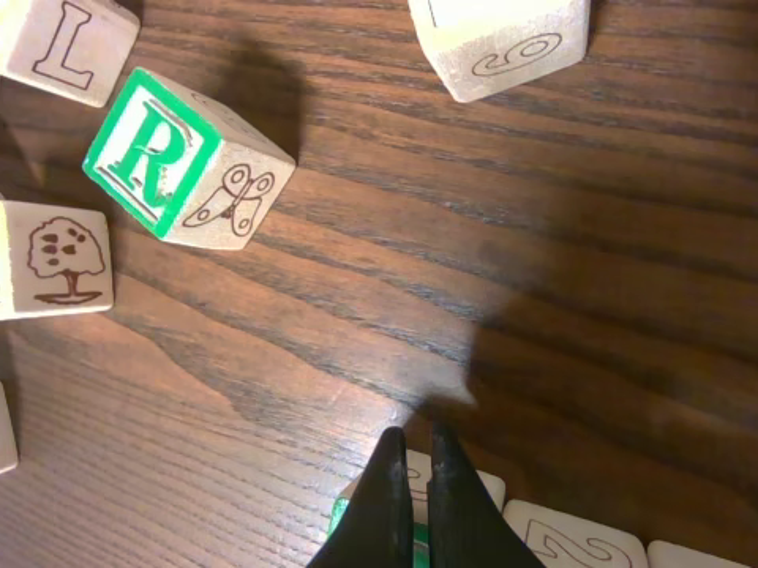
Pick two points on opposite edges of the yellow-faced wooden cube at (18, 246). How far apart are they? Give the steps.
Actual span ≈ 2.9 cm
Opposite edges: (15, 203), (24, 316)
Span in the image = √((24 - 15)² + (316 - 203)²) = 113 px
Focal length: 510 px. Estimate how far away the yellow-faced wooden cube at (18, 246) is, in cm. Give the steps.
Distance from the camera = focal length · actual span / span in the image = 510 · 2.9 / 113 = 13.1 cm
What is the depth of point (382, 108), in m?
0.126
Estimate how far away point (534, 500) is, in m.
0.116
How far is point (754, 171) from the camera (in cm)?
10.1
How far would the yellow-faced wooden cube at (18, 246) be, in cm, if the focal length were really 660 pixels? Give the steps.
Distance from the camera = focal length · actual span / span in the image = 660 · 2.9 / 113 = 16.9 cm
